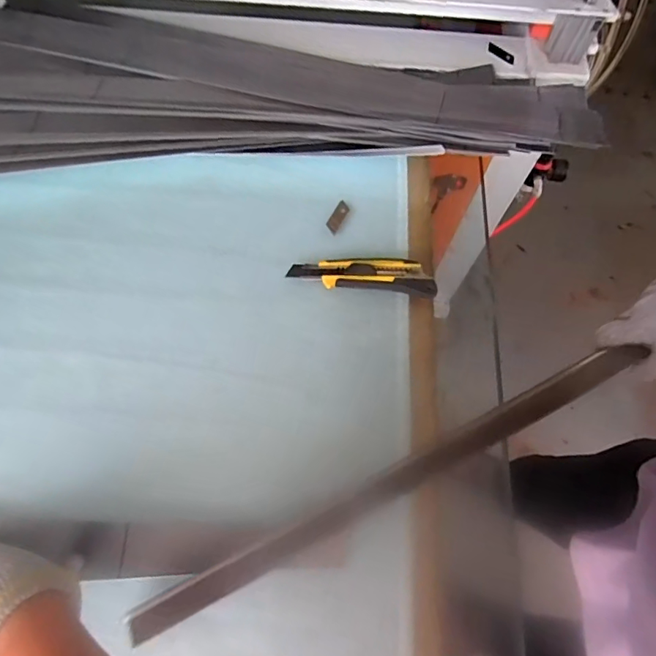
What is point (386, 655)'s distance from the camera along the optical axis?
42.9 cm

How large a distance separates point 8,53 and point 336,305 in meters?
0.58

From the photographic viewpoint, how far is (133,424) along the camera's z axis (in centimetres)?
49.5

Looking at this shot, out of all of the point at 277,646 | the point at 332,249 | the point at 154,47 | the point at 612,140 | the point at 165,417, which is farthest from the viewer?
the point at 612,140

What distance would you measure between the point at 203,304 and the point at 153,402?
12.1 centimetres

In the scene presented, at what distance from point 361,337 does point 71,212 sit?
384 mm

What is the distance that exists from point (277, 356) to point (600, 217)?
1.50m

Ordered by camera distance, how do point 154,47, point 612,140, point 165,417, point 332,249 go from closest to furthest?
point 165,417 < point 332,249 < point 154,47 < point 612,140

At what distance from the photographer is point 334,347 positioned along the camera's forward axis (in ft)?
1.79

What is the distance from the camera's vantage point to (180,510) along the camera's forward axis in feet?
1.51

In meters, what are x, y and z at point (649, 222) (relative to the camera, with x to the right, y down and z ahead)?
(1.072, -0.350, 1.626)

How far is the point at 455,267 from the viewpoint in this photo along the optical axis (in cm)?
133.7

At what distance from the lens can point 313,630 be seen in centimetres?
43.2

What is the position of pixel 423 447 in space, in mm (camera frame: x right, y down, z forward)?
(92, 116, 472)

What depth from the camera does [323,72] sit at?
0.65 metres

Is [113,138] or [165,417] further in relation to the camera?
[113,138]

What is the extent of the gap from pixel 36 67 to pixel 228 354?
19.24 inches

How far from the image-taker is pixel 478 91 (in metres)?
0.64

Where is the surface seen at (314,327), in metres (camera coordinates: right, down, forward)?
(-0.015, 0.000, 0.550)

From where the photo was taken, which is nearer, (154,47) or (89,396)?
(89,396)

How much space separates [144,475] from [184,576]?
102mm

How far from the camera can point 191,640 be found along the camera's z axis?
1.378 ft

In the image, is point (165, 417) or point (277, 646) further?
point (165, 417)
